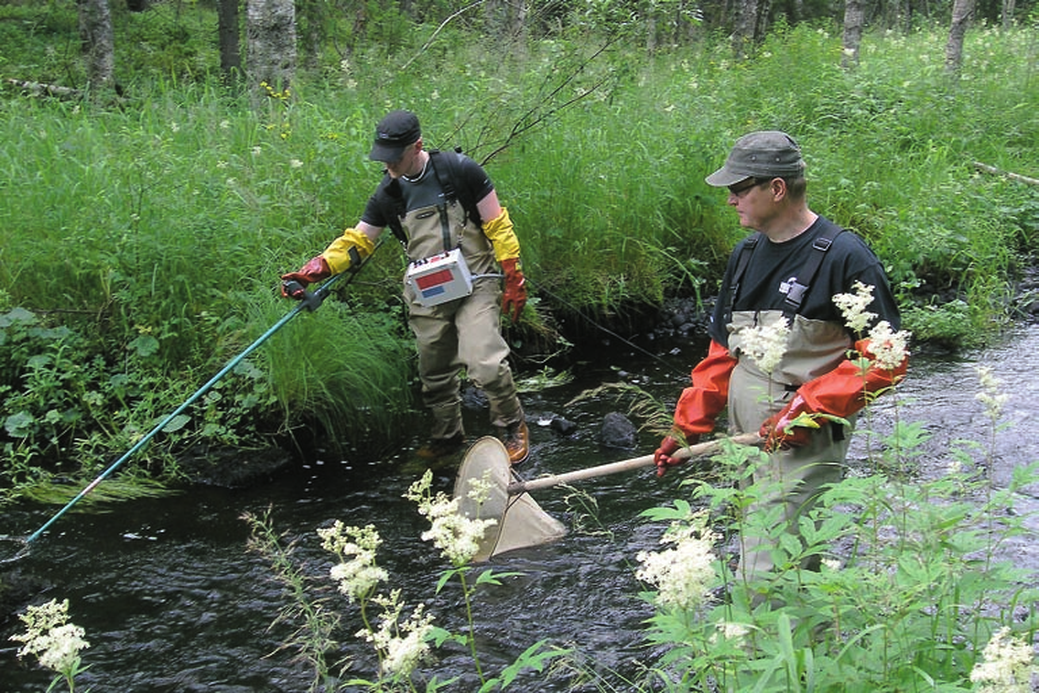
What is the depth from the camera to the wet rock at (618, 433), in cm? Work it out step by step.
Edges: (599, 434), (637, 434)
Physical span across the line of sight: about 26.1 cm
Span in pixels = 637 - 599 = 38 px
Focal length: about 960 px
Distance = focal length * physical span / span in pixels = 960 * 26.1 / 38 = 659.4 cm
